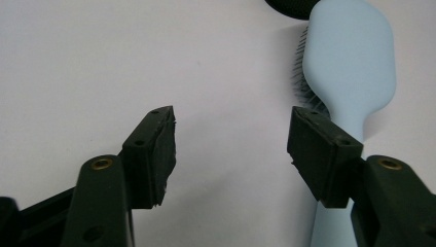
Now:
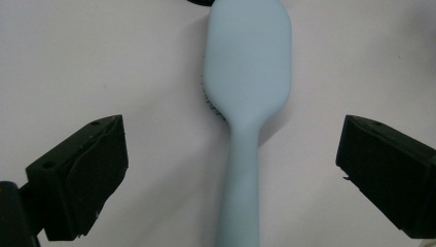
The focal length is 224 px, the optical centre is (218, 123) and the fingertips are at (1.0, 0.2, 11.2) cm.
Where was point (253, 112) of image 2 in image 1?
[359, 102]
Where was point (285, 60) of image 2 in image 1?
[388, 60]
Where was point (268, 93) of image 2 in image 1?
[375, 86]
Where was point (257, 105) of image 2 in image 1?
[364, 95]
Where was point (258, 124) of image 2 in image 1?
[364, 114]
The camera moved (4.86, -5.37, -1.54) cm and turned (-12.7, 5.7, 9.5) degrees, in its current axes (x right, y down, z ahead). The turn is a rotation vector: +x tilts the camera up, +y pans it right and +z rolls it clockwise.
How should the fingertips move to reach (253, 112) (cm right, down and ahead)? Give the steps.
Match in image 1: (359, 102)
Lens distortion: small
Without the rotation = (359, 102) rotated by (12.7, -5.7, -9.5) degrees = (327, 31)
Disparity in y = 31 − 112 = -81 px
Pixels from centre = 31 − 123 = -92 px
Depth = (focal length × move down − pixels from centre × move ahead) / disparity = (224 × (-5.37) − (-92) × (-1.54)) / (-81) = (-1202.88 − 141.68) / (-81) = -1344.56 / (-81) = 16.6 cm
Right of the camera = (x − centre x) × depth / focal length = (253 − 218) × 16.6 / 224 = 2.6 cm
Down from the camera = (y − centre y) × depth / focal length = (112 − 123) × 16.6 / 224 = -0.8 cm
From the fingertips = (right, down, depth) − fingertips = (2.6, -0.8, 16.6) − (1.0, 0.2, 11.2) = (1.6, -1.0, 5.4) cm
Between the fingers? no
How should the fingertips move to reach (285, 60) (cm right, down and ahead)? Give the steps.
Match in image 1: (388, 60)
Lens distortion: small
Without the rotation = (388, 60) rotated by (12.7, -5.7, -9.5) degrees = (354, -19)
Disparity in y = -19 − 60 = -79 px
Pixels from centre = -19 − 123 = -142 px
Depth = (focal length × move down − pixels from centre × move ahead) / disparity = (224 × (-5.37) − (-142) × (-1.54)) / (-79) = (-1202.88 − 218.68) / (-79) = -1421.56 / (-79) = 18.0 cm
Right of the camera = (x − centre x) × depth / focal length = (285 − 218) × 18.0 / 224 = 5.4 cm
Down from the camera = (y − centre y) × depth / focal length = (60 − 123) × 18.0 / 224 = -5.1 cm
From the fingertips = (right, down, depth) − fingertips = (5.4, -5.1, 18.0) − (1.0, 0.2, 11.2) = (4.4, -5.3, 6.8) cm
Between the fingers? no
